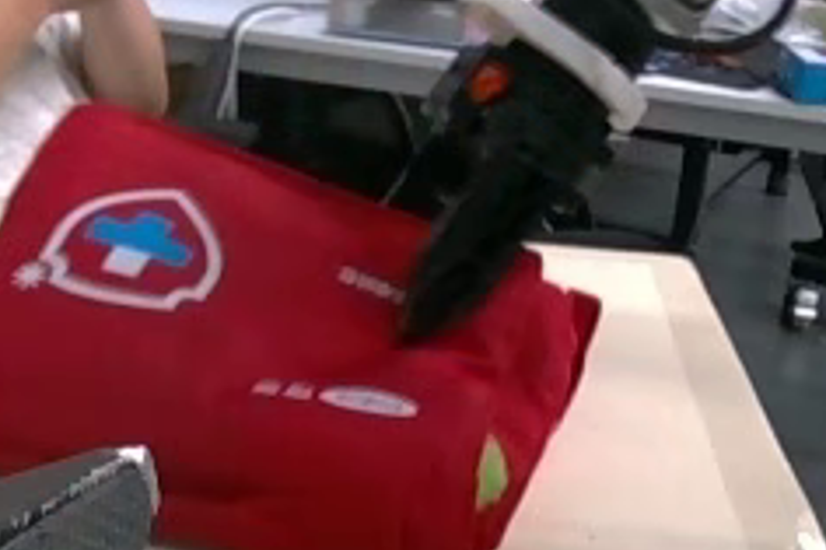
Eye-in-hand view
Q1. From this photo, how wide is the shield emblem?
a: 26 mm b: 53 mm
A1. b: 53 mm

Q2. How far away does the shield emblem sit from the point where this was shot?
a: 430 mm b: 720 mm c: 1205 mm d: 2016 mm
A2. a: 430 mm

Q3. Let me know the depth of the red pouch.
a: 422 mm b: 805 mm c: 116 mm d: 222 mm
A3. a: 422 mm

